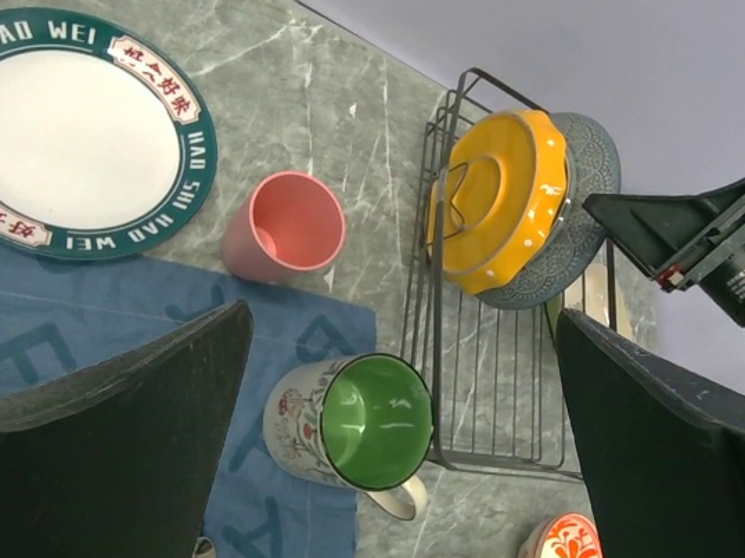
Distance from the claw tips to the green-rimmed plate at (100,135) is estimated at 40cm.
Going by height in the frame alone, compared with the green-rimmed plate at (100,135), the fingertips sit lower.
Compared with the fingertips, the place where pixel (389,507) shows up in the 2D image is lower.
